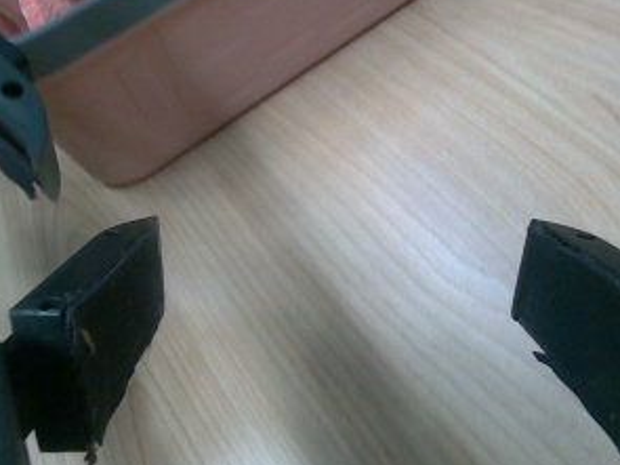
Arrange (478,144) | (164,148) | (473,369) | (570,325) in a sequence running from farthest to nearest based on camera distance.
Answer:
(164,148) → (478,144) → (473,369) → (570,325)

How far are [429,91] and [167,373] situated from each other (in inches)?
6.80

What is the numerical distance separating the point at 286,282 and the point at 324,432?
57mm

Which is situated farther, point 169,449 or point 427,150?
point 427,150

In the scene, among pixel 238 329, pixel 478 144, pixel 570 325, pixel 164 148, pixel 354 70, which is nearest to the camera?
pixel 570 325

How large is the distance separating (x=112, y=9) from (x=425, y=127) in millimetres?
137

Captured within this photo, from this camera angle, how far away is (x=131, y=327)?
0.075m

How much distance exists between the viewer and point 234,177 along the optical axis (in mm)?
218

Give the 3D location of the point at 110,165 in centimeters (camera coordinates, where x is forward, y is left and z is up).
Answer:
(21.3, 9.5, 3.2)

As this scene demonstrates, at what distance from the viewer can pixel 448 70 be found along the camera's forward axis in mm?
227

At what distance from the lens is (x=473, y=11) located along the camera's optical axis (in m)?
0.246

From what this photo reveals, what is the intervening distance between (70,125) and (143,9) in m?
0.059

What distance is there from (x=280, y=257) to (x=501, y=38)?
15.9 cm

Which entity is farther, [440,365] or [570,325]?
[440,365]

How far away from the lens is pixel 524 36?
0.751 feet

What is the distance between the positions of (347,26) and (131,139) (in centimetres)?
12.8

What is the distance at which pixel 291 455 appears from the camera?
14.9 centimetres

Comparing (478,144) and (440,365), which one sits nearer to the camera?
(440,365)

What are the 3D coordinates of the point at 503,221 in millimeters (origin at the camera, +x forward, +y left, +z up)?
(177, -74, 4)

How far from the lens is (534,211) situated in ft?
0.581

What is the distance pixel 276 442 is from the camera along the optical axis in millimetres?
151

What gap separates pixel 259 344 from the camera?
0.171 meters

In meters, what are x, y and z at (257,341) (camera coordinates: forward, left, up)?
(0.171, 0.020, -0.041)
